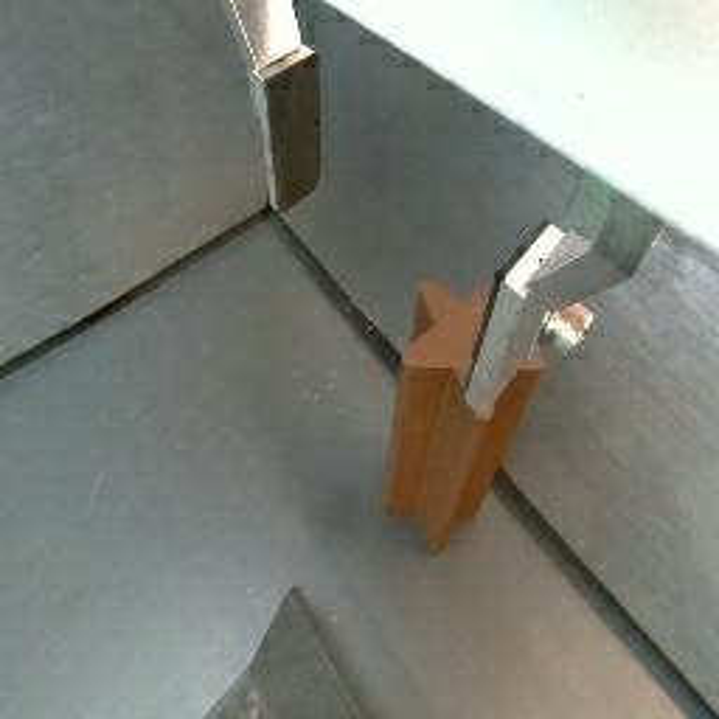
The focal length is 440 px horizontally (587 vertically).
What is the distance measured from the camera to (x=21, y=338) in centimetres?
27.6

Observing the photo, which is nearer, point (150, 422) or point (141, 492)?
point (141, 492)

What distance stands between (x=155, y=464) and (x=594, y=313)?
247 millimetres

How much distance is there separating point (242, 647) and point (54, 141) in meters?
0.259

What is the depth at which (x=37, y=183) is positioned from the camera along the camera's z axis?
275 millimetres

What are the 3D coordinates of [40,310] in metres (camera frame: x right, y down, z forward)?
(-0.199, -0.025, 0.280)

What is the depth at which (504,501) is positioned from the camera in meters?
0.249

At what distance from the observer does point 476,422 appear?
0.156 meters

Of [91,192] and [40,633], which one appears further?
[91,192]

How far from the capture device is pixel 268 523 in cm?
23.8

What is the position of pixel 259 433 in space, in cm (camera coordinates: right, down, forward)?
(-5.5, 3.2, 26.4)

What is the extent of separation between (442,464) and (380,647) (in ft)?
0.251

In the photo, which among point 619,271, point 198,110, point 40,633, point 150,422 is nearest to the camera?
point 619,271

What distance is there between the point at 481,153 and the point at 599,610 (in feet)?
0.652

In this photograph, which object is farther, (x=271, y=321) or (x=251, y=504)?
(x=271, y=321)

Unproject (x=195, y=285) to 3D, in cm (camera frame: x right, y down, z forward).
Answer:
(-11.3, -4.2, 32.0)

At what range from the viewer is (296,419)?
0.269 m

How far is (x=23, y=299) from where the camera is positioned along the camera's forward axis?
275mm

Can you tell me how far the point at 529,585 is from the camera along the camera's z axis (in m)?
0.227

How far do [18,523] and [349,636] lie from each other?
7.14 inches

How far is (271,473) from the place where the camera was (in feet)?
0.827

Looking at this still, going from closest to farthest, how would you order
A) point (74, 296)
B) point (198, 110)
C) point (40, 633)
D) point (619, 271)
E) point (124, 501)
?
point (619, 271) → point (40, 633) → point (124, 501) → point (74, 296) → point (198, 110)

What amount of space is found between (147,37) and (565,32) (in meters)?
0.321
